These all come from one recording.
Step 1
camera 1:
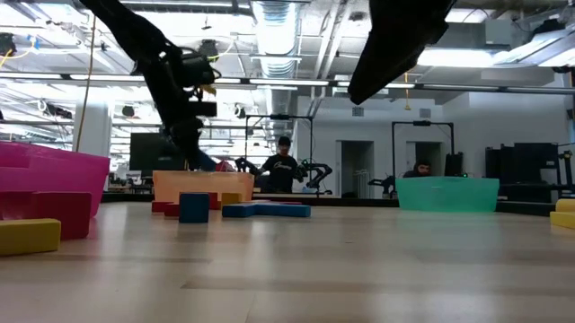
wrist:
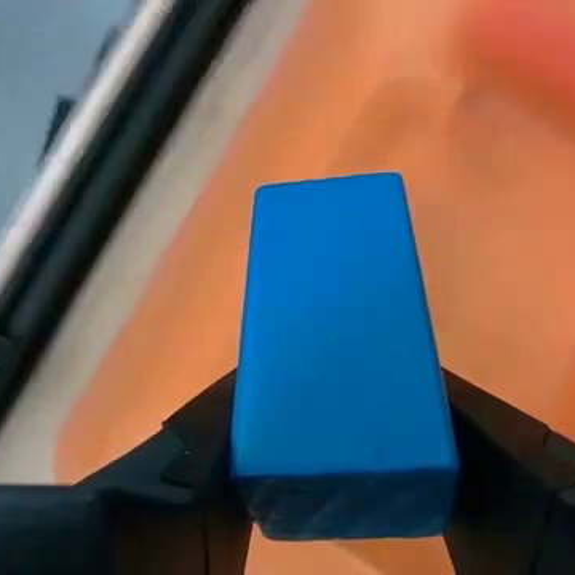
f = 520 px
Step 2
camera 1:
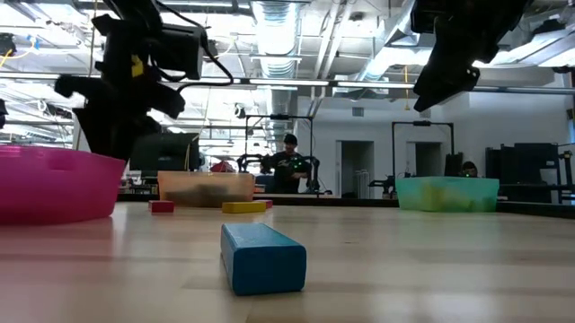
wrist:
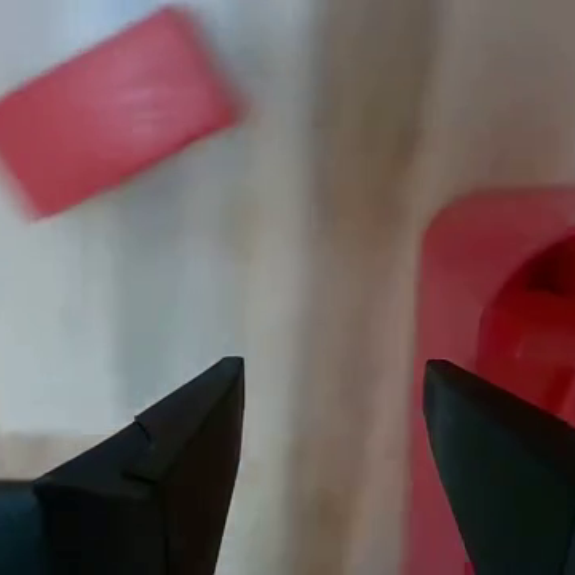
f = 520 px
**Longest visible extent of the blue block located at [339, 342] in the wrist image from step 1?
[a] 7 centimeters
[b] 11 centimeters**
a

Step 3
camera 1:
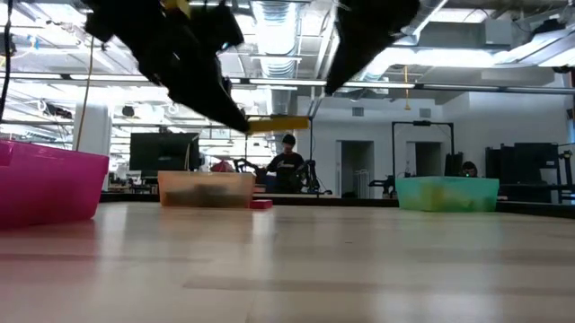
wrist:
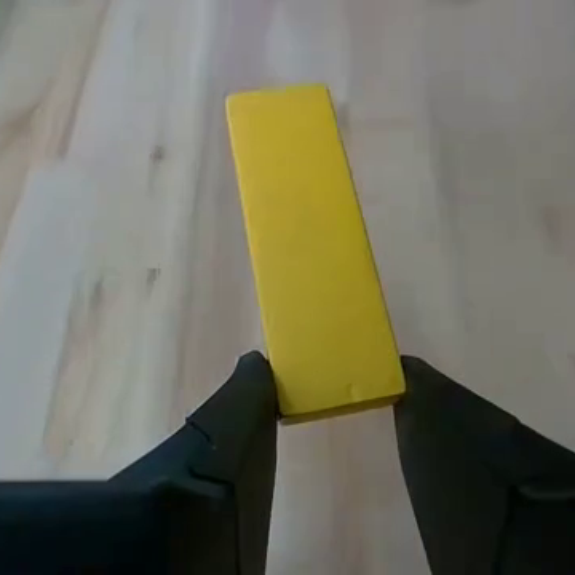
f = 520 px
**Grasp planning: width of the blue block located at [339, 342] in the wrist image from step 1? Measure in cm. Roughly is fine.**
3 centimeters

